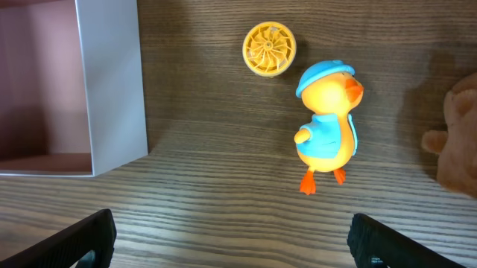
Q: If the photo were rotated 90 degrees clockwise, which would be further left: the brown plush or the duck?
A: The brown plush.
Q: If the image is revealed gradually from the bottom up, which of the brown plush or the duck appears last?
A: The duck.
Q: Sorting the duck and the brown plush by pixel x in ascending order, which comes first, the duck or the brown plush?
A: The duck.
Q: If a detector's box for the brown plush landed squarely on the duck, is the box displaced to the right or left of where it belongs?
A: Left.
